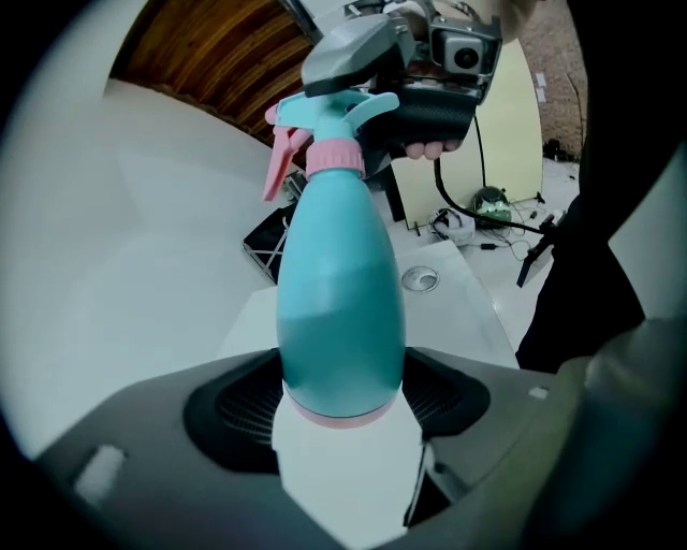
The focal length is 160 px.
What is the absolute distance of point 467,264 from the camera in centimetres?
24.2

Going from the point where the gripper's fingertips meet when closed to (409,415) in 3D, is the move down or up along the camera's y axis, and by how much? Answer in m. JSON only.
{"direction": "down", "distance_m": 0.104}

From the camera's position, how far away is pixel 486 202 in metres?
1.051

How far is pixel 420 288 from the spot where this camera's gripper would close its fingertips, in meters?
0.189

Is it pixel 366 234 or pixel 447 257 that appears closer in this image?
pixel 366 234

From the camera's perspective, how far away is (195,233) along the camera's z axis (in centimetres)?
87.1

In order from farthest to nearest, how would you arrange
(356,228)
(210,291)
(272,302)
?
(210,291) → (272,302) → (356,228)

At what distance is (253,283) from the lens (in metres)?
1.281

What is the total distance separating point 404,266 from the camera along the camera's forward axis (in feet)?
0.999

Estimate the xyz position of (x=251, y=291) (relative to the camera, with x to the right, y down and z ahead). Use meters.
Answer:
(-0.755, 0.177, 1.241)

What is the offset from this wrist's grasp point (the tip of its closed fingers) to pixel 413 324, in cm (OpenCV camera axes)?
(9.3, 2.4, 10.3)

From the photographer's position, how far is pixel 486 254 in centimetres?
102.9

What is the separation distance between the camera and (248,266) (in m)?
1.260

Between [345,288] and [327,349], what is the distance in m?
0.024

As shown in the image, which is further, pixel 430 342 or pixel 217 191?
pixel 217 191

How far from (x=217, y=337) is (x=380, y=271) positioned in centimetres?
124.9

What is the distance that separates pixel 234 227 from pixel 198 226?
0.324 m

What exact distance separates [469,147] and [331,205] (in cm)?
178.7

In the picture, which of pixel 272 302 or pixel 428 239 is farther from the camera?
pixel 428 239

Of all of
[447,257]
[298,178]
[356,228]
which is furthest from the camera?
[298,178]

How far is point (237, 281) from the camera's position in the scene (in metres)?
1.136

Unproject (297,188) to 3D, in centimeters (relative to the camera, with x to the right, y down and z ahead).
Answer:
(-56.2, -103.4, 188.1)

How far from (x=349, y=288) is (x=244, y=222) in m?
1.586

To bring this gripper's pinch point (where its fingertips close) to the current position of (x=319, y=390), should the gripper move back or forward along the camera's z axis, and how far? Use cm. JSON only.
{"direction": "back", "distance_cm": 4.9}

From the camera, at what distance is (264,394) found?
61 mm

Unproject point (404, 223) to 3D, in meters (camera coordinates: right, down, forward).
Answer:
(0.734, -0.554, 1.822)

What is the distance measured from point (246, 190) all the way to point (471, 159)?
7.014ft
